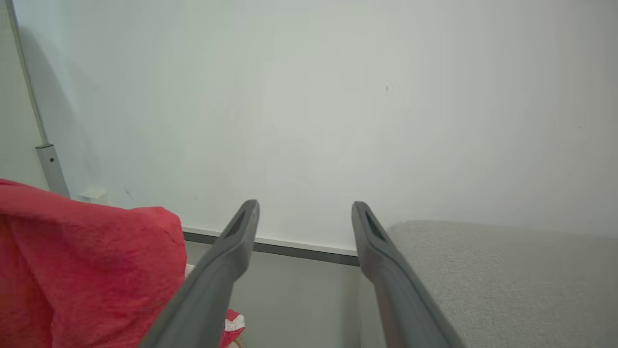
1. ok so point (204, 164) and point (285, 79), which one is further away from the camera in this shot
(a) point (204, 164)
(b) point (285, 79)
(a)
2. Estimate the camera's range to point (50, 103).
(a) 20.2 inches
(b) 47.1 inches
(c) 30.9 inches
(c)
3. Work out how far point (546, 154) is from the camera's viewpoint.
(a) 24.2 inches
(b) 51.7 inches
(a)
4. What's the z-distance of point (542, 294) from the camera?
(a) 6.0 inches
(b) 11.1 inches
(b)
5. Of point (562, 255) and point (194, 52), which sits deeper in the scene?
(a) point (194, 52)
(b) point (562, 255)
(a)
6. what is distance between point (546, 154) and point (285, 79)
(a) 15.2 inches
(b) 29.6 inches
(b)
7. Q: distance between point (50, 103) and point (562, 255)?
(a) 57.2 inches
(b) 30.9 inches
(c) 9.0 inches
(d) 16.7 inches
(a)
